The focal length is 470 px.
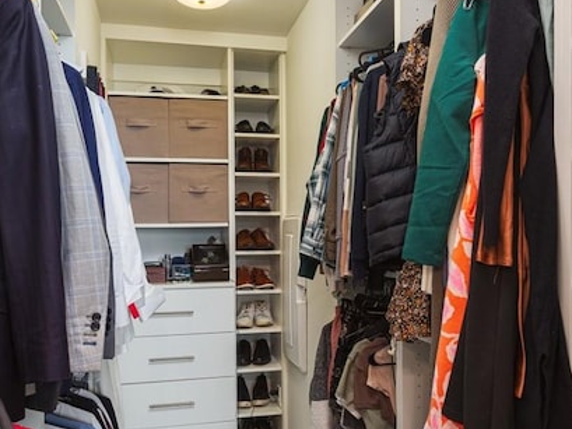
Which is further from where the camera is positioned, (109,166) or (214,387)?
(214,387)

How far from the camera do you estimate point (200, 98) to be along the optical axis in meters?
2.62

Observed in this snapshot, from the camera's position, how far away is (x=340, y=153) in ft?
5.02

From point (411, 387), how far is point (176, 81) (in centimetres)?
238

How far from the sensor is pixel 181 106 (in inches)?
102

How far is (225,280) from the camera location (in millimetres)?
2554

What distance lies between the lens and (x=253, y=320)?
2.73m

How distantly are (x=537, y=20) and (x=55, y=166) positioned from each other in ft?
2.94

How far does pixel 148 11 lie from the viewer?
7.99 ft

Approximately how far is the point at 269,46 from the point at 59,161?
6.91 feet

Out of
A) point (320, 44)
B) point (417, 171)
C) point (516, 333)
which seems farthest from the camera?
point (320, 44)

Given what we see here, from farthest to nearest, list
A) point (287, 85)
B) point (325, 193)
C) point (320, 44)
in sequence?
point (287, 85) > point (320, 44) > point (325, 193)

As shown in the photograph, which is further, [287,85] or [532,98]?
[287,85]

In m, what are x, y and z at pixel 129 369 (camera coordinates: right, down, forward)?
(-0.81, 0.81, 2.37)

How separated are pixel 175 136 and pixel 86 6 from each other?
763 mm

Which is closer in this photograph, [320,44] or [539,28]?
[539,28]

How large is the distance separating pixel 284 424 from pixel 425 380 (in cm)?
164

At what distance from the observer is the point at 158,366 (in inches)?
94.7

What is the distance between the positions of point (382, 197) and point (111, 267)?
2.21 ft

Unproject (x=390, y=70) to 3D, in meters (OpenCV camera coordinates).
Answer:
(0.29, -0.40, 1.31)

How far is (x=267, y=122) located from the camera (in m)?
3.07

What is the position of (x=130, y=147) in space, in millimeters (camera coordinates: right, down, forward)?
(-839, -359, 2525)

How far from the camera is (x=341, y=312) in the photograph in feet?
5.68
